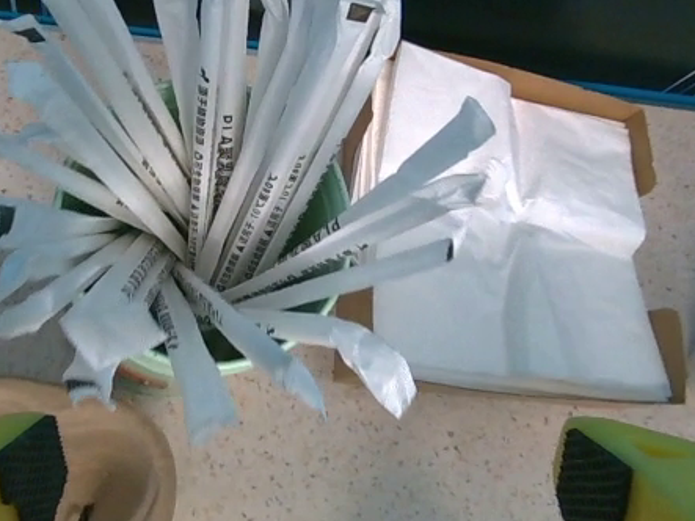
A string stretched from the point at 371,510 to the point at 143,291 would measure 220 millimetres.
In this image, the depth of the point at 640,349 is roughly 404 millimetres.
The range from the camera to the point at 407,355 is 339 millimetres.
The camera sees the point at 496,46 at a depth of 470 millimetres.
